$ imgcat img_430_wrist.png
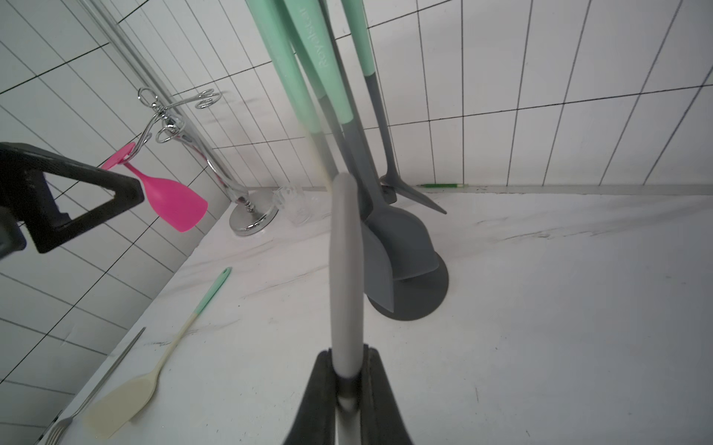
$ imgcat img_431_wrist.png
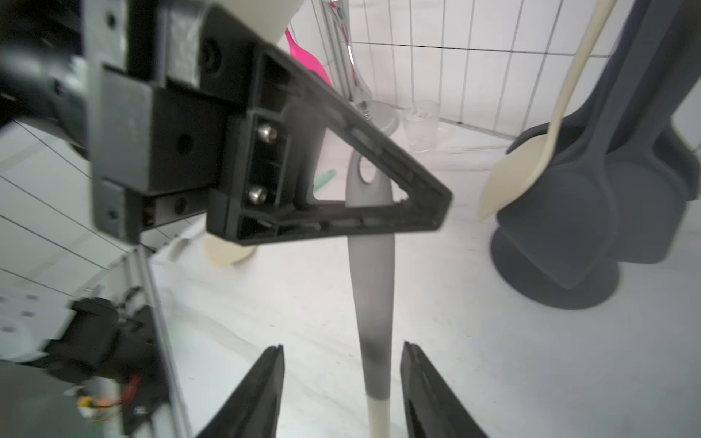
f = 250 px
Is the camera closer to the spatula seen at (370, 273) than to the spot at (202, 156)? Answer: no
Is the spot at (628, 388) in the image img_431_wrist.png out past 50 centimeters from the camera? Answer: no
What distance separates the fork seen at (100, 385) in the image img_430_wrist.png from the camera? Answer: 50.7 centimeters
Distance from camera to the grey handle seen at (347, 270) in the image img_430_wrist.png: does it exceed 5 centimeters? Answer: yes
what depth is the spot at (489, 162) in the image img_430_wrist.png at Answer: 47.9 centimeters
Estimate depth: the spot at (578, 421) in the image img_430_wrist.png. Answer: 25.6 centimeters
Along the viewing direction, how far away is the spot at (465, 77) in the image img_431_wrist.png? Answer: 52.3 centimeters
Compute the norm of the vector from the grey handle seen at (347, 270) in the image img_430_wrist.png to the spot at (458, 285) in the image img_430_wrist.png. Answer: 36.6 centimeters
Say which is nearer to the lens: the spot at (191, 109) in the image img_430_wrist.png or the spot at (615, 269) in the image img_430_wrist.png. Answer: the spot at (615, 269) in the image img_430_wrist.png
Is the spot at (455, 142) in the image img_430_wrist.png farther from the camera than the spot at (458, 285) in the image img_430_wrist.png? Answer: yes
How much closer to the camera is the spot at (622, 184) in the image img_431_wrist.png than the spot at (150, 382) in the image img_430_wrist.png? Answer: 25.4 centimeters
